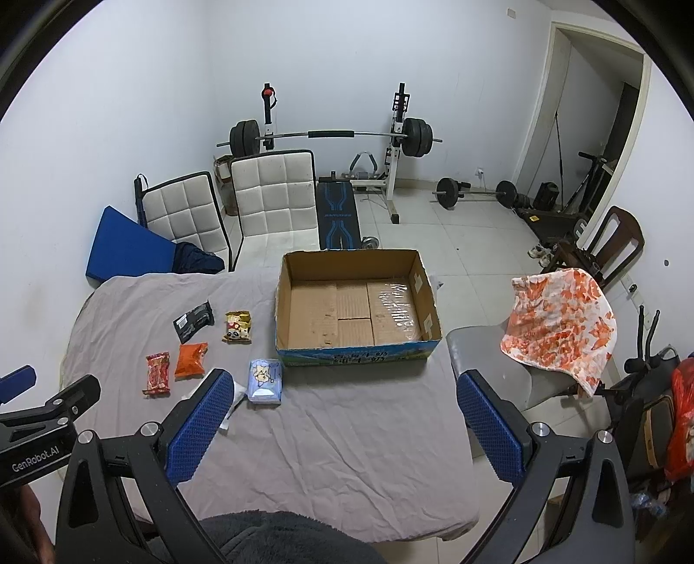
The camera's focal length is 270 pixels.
Tell me which of point (x=254, y=86) and point (x=402, y=207) is more distant from the lens.
The more distant is point (x=402, y=207).

Which has the lower depth value, point (x=300, y=102) or point (x=175, y=120)?
Point (x=175, y=120) is closest.

is point (x=129, y=274) closer than 0.48 metres to the camera
(yes/no)
no

